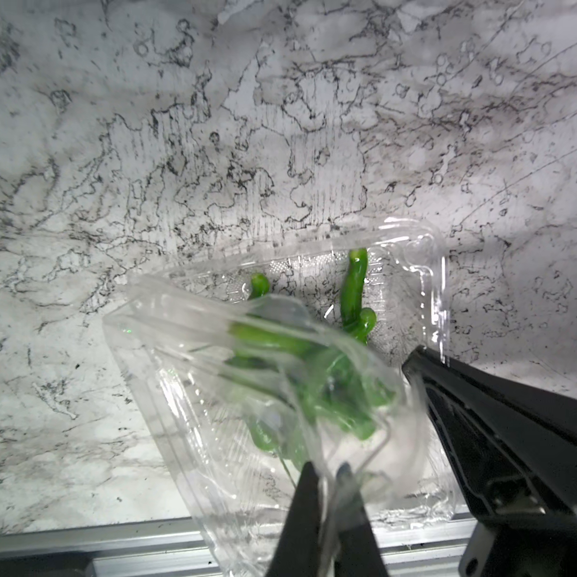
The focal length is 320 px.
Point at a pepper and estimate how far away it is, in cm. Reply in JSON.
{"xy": [352, 289], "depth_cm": 19.2}
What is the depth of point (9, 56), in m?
0.145
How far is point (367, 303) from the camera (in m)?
0.204
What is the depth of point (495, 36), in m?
0.165
